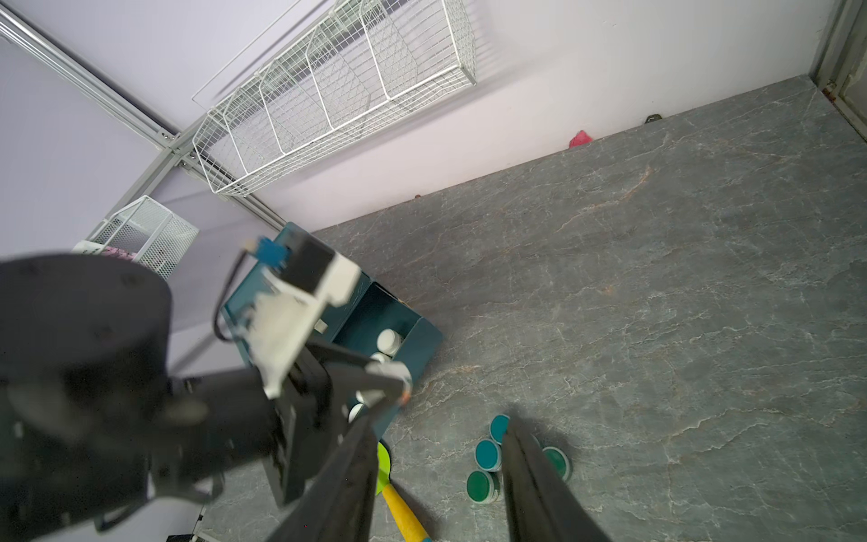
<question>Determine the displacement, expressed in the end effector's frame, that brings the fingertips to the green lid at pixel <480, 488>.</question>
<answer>5.4 centimetres to the right / 31.5 centimetres down / 16.1 centimetres forward</answer>
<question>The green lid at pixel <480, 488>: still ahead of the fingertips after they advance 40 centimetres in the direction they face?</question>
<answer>no</answer>
